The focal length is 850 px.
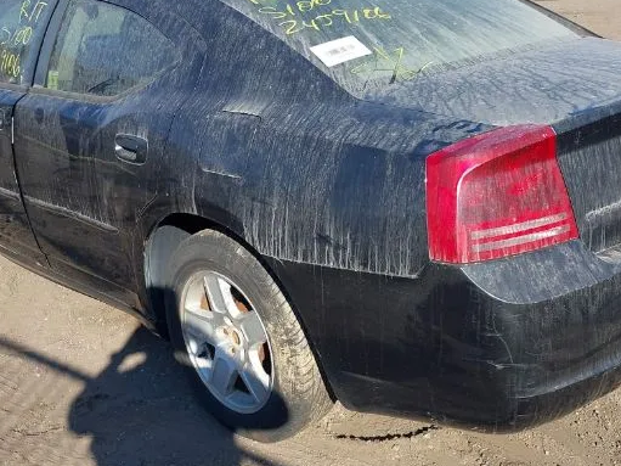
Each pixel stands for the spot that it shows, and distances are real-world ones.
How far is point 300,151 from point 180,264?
735 millimetres

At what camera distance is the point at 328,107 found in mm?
2667

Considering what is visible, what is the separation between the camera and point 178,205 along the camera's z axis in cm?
298

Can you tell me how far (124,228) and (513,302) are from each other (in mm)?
1642

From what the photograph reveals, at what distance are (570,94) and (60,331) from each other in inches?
106

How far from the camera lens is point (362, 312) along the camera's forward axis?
2.52 meters

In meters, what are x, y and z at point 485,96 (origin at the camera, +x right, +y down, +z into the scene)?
(0.54, -0.42, 2.63)

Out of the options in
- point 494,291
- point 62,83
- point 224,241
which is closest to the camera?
point 494,291

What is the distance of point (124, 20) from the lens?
3.38 metres

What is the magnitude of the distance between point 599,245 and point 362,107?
0.82m

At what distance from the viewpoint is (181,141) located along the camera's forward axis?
2954 mm

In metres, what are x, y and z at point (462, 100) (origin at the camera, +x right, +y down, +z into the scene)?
(0.47, -0.41, 2.61)

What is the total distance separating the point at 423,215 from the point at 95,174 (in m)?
1.55

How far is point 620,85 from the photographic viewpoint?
2640 mm

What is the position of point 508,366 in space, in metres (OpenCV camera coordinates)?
(0.55, 0.37, 2.33)

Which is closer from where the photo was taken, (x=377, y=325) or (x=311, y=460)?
(x=377, y=325)

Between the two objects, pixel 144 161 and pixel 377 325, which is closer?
pixel 377 325

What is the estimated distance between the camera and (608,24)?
12314 millimetres

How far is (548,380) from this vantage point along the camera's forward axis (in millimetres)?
2376

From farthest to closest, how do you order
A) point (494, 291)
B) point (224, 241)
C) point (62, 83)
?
1. point (62, 83)
2. point (224, 241)
3. point (494, 291)

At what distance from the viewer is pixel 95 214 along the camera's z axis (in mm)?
3420

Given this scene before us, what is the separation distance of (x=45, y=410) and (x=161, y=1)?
1.70 m

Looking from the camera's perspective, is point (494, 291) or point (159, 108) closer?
point (494, 291)
